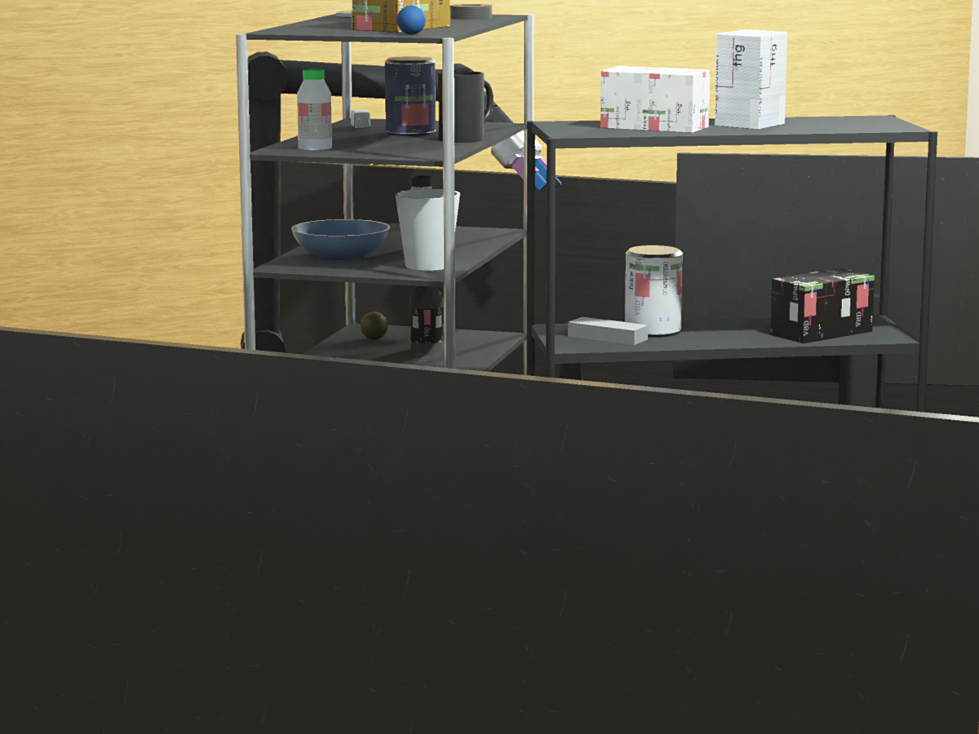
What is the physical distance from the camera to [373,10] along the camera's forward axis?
9.843 feet

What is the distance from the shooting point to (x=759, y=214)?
316.1 cm

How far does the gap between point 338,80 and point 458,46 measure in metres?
2.499

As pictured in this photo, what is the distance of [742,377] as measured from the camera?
322.0 cm

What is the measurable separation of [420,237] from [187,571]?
563mm

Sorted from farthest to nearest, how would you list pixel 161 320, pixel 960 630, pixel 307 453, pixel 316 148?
pixel 161 320 → pixel 316 148 → pixel 307 453 → pixel 960 630

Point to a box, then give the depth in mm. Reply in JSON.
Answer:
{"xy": [654, 99], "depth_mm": 2762}

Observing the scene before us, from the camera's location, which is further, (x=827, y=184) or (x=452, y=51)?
(x=827, y=184)

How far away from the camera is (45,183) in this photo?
5.529 metres

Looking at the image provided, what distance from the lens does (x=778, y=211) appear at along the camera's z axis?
10.358ft

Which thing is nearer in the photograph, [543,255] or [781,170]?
[781,170]

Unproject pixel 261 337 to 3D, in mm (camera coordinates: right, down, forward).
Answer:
(-366, -48, 3505)

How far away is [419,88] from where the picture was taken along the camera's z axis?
10.414ft

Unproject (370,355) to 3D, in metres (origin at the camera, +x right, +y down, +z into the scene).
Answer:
(-0.178, -0.018, 3.268)

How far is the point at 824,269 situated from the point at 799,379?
0.552 ft

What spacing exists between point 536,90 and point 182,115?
102.3 cm

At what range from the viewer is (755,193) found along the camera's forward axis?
315.5cm

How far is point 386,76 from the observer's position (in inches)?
125.58
